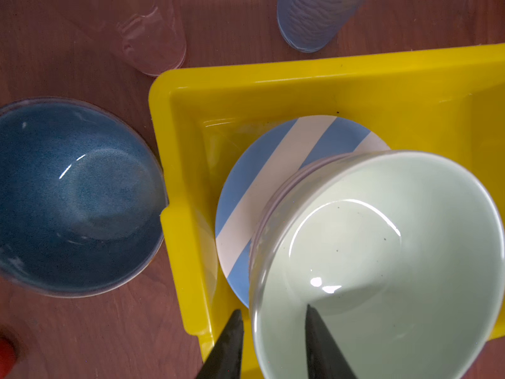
Operator: Quick one, camera's view: which side of the frosted tumbler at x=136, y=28 is closer to the gripper, right or left?
(A) right (B) left
Robot: A
Operator: Starting at the middle of the photo, does the path to the blue bowl at x=73, y=200 head towards or away from the left border?
(A) towards (B) away from
Robot: A
